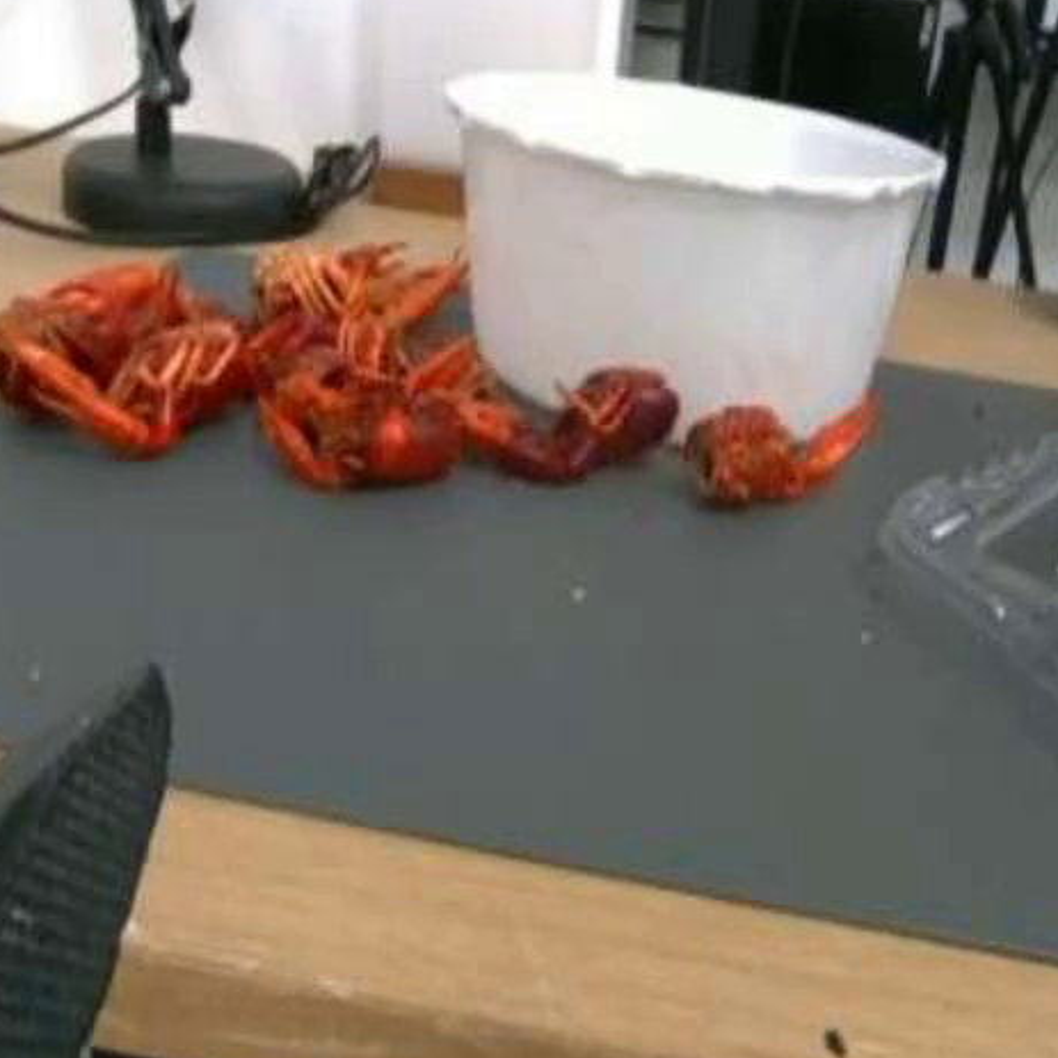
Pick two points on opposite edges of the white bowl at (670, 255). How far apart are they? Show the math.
True size: about 17.7 cm
Edge pixels: (470, 215), (893, 300)
Apparent size = sqrt((893 - 470)^2 + (300 - 215)^2) = 431 px
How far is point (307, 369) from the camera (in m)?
0.418
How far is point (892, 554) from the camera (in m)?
0.392
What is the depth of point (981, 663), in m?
0.340
